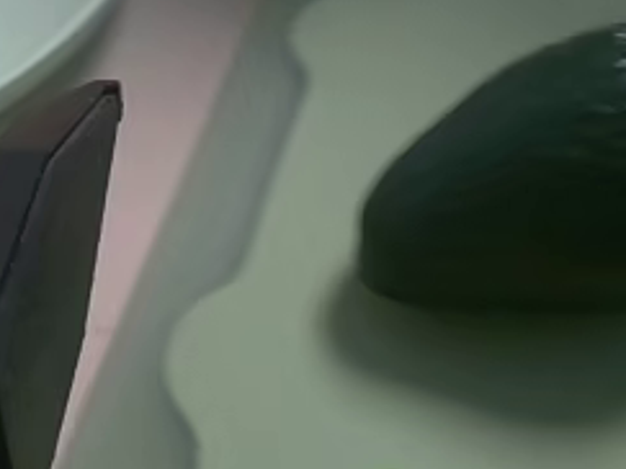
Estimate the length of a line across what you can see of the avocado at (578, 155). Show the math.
Actual span ~ 5.7 cm
Edge pixels: (578, 34), (578, 310)
Apparent span = 310 - 34 = 276 px
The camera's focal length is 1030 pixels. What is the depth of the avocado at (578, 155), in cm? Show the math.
Depth = focal length * actual span / apparent span = 1030 * 5.7 / 276 = 21.3 cm
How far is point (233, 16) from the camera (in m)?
0.297
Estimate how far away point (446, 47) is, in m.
0.290
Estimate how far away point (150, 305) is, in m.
0.234
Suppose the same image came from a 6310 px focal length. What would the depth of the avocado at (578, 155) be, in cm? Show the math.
Depth = focal length * actual span / apparent span = 6310 * 5.7 / 276 = 130.3 cm
